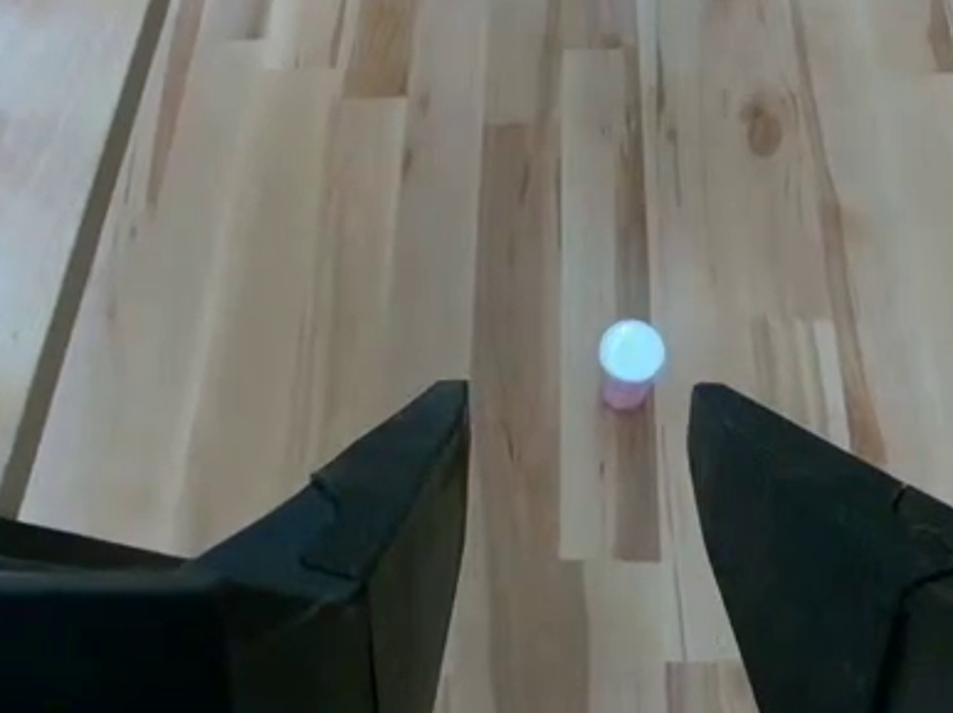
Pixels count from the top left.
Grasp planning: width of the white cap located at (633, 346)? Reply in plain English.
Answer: Somewhere near 2.6cm.
